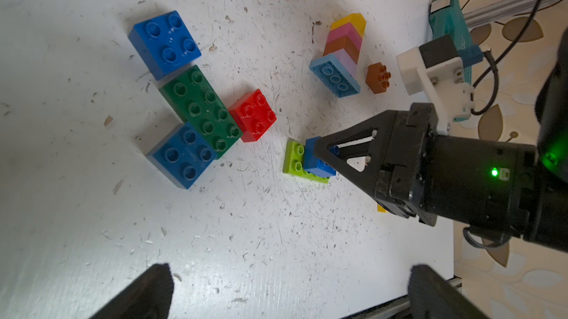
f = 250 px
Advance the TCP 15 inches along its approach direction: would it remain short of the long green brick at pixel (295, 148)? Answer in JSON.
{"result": false}
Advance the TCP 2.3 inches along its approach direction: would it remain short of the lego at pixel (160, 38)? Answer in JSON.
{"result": true}
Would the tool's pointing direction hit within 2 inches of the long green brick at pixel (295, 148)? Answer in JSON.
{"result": true}
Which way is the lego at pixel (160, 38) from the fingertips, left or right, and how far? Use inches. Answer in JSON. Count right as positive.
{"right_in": -3.3}
